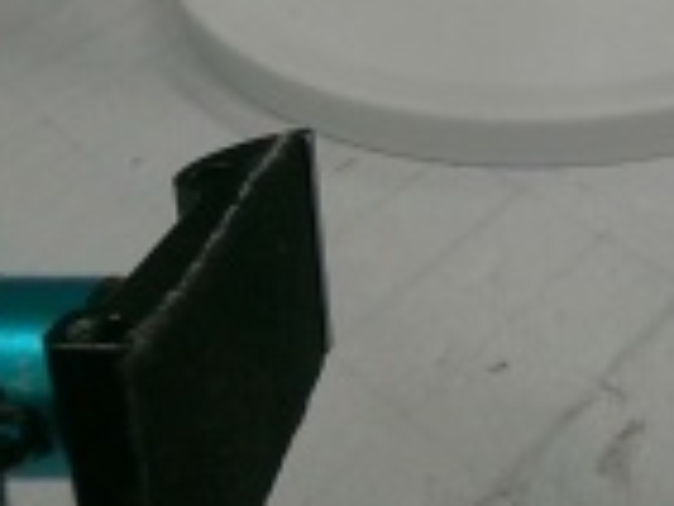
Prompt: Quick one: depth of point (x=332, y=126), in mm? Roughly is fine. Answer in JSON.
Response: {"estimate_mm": 214}

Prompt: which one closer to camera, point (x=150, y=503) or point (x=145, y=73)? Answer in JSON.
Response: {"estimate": "point (x=150, y=503)"}

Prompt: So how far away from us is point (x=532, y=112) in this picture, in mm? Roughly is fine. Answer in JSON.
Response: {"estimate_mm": 192}

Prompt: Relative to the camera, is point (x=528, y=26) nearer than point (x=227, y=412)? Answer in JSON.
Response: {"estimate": false}

